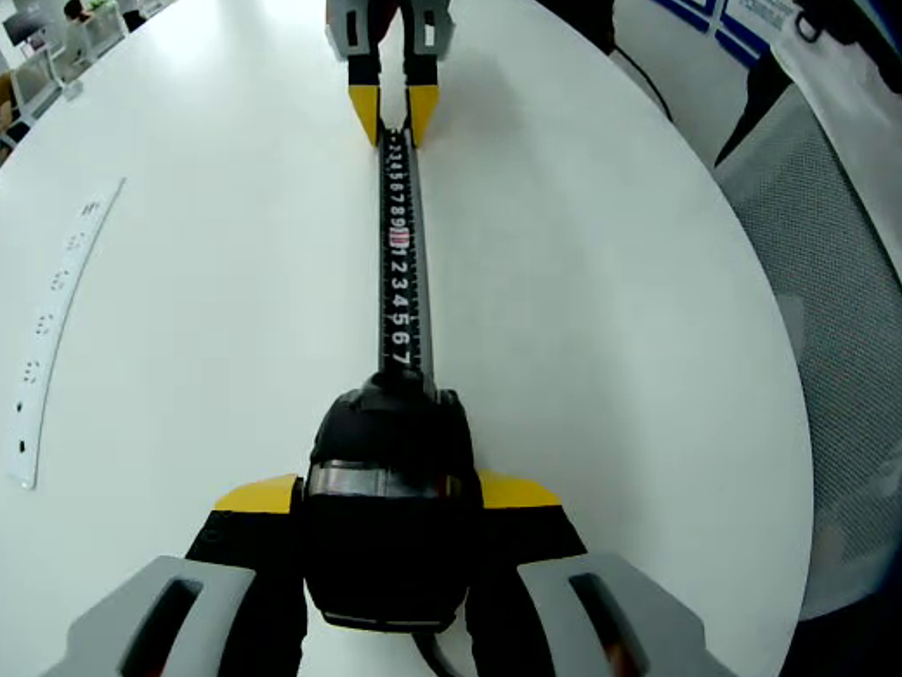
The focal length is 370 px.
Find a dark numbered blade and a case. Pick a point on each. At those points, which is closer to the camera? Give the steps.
Dark numbered blade: at (399, 259), depth ≈ 19.2 cm
Case: at (389, 500), depth ≈ 7.9 cm
Depths: 7.9 < 19.2
Closer: case
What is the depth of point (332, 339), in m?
0.192
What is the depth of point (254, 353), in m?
0.190
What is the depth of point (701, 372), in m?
0.166
